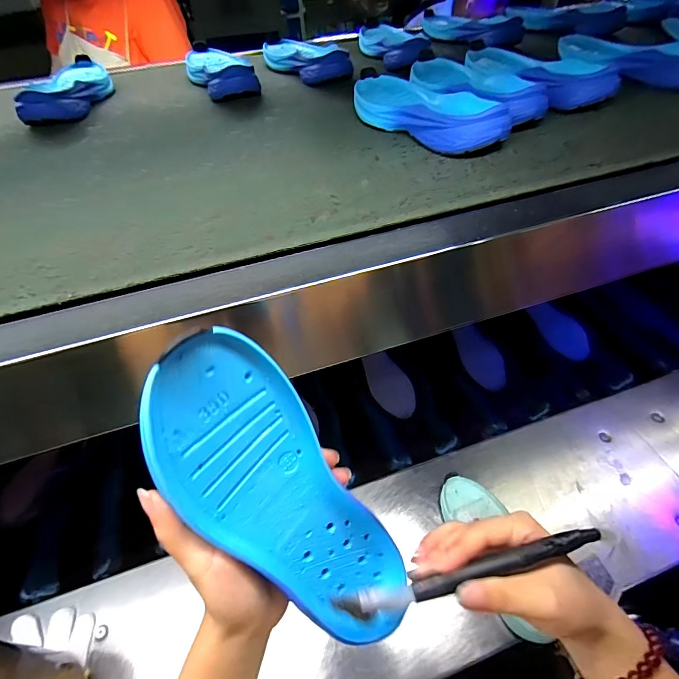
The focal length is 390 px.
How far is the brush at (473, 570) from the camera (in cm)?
25.0
